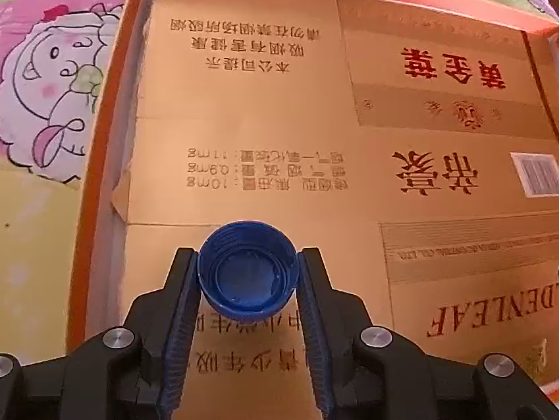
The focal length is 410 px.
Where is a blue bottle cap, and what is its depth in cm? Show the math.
Position in the image: (249, 275)
Opposite edges: (241, 221), (256, 322)
Apparent size = sqrt((256 - 241)^2 + (322 - 221)^2) = 102 px
Actual size ≈ 3.1 cm
Depth = focal length * actual size / apparent size = 410 * 3.1 / 102 = 12.5 cm
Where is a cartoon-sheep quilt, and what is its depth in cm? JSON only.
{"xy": [48, 73], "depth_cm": 19.1}
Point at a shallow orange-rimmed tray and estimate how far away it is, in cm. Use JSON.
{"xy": [107, 99], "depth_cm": 14.9}
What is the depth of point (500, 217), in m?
0.171
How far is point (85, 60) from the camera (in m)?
0.198
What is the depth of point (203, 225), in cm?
15.4
